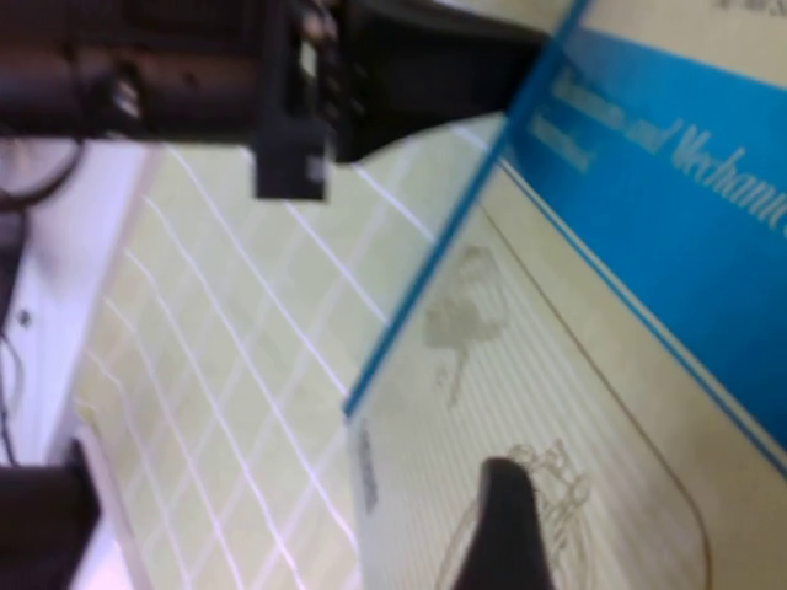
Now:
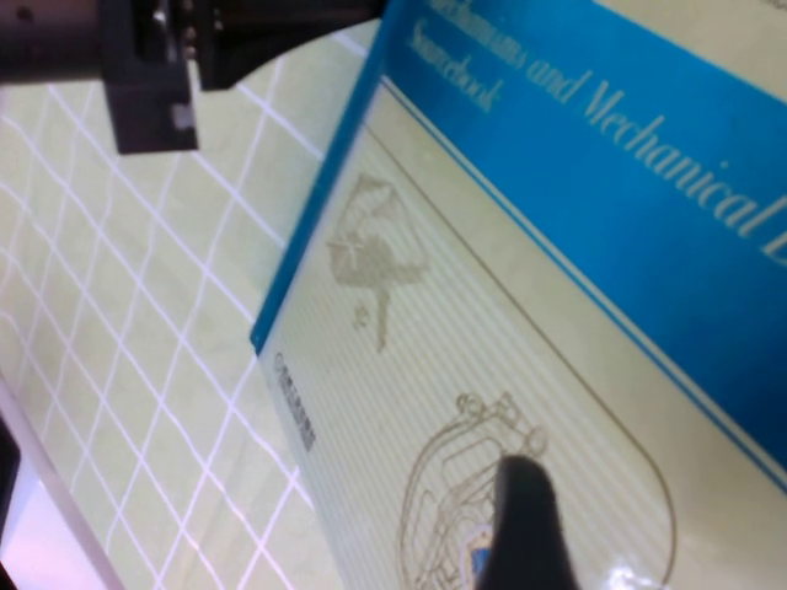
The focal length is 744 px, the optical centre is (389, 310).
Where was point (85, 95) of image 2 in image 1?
[222, 177]
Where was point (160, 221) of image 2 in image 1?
[272, 296]
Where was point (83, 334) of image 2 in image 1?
[182, 400]
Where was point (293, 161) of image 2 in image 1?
[405, 244]
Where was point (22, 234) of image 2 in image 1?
[143, 303]
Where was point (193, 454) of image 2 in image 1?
[269, 526]
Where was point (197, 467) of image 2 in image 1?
[270, 540]
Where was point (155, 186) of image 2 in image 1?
[272, 263]
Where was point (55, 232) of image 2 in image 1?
[174, 303]
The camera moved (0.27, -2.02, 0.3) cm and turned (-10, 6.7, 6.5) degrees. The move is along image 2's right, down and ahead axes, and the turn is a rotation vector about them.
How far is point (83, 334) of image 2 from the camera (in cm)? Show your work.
Match in image 1: (182, 400)
Lens distortion: small
With the camera's turn undone = (182, 400) rotated by (10, -6.7, -6.5) degrees = (92, 299)
Disparity in y = 299 - 334 = -35 px
Pixels from centre = 299 - 310 = -11 px
Depth = (focal length * move down - pixels from centre * move ahead) / disparity = (744 * (-2.02) - (-11) * 0.3) / (-35) = (-1502.88 - (-3.3)) / (-35) = -1499.58 / (-35) = 42.8 cm
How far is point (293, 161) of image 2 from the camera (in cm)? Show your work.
Match in image 1: (405, 244)
Lens distortion: small
With the camera's turn undone = (405, 244) rotated by (10, -6.7, -6.5) degrees = (301, 113)
Disparity in y = 113 - 161 = -48 px
Pixels from centre = 113 - 310 = -197 px
Depth = (focal length * move down - pixels from centre * move ahead) / disparity = (744 * (-2.02) - (-197) * 0.3) / (-48) = (-1502.88 - (-59.1)) / (-48) = -1443.78 / (-48) = 30.1 cm
